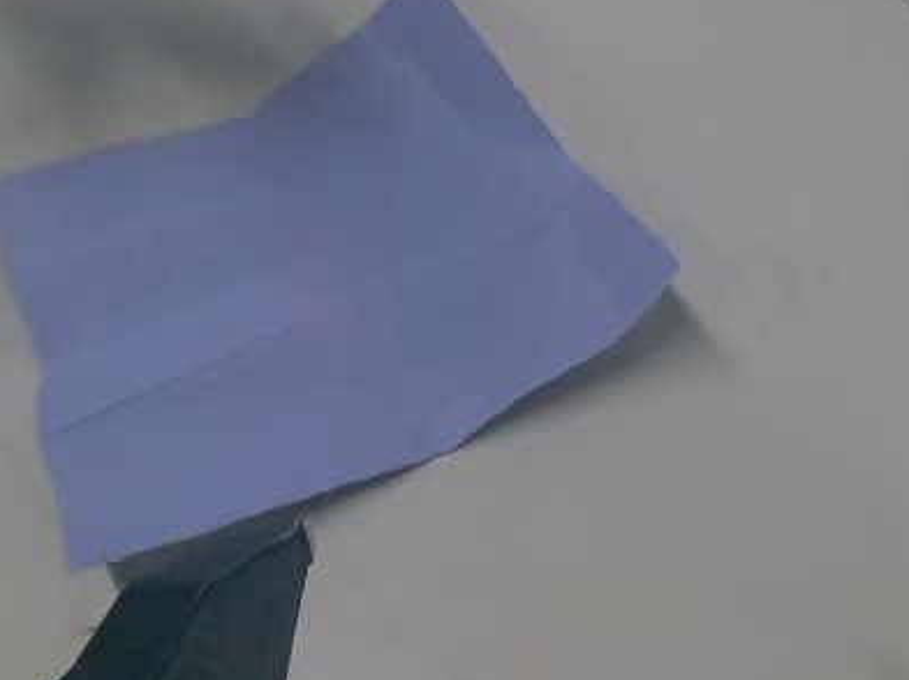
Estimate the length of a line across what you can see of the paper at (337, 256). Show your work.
Real span ≈ 13.5 cm
Endpoints: (40, 403), (559, 148)
Span in the image = sqrt((559 - 40)^2 + (403 - 148)^2) = 578 px
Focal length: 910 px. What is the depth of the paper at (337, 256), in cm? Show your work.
Depth = focal length * real span / span in the image = 910 * 13.5 / 578 = 21.3 cm
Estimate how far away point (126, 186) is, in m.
0.228
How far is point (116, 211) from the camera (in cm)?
22.3
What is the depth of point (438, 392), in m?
0.185
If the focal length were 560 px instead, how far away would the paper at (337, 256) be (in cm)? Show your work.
Depth = focal length * real span / span in the image = 560 * 13.5 / 578 = 13.1 cm
